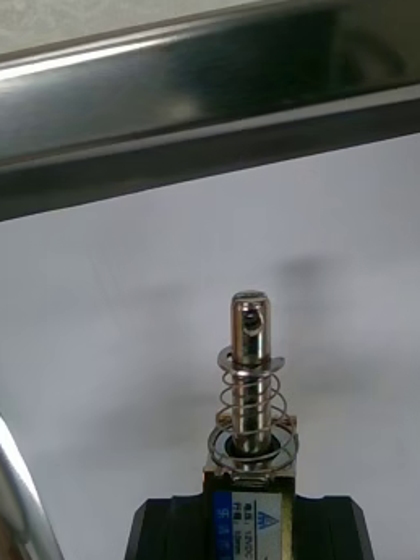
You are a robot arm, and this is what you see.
The z-distance from the camera to point (101, 73) is 7.0 cm.
Comparing how far point (106, 361) and point (229, 60) are from the camera, the nearer is point (229, 60).
Relative to the camera, point (383, 280) sits at a depth of 10.9 cm.
Out of point (114, 376) and point (271, 42), closest to the camera is point (271, 42).
A string stretched from point (271, 42) to point (101, 73) would measure 1.9 cm.
Looking through the camera, point (166, 248) is about 10.7 cm away.
